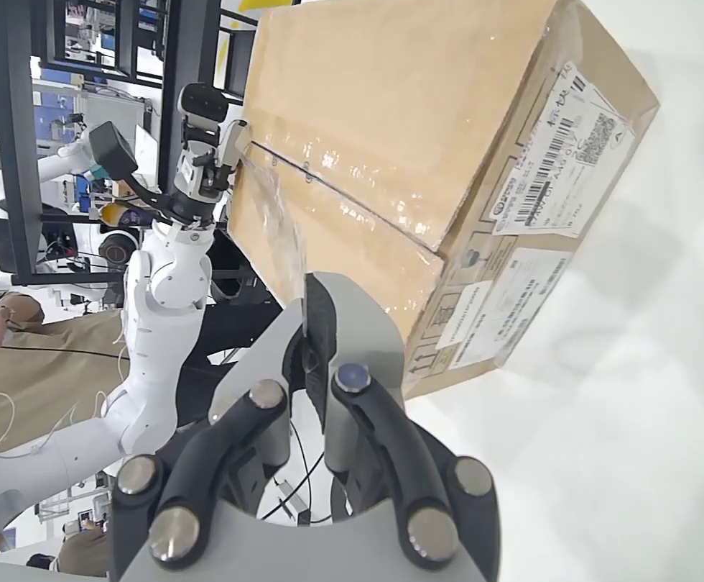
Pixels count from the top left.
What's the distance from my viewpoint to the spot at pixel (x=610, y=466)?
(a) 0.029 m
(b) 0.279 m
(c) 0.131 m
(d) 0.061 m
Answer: (b)
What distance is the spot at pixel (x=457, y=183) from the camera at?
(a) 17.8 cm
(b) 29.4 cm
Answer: (a)
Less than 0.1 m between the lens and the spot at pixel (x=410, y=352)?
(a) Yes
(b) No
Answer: (b)
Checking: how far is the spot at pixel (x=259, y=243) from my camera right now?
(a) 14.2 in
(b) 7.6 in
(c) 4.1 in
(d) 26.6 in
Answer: (a)
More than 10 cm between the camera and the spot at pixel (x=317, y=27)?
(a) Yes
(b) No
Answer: (a)
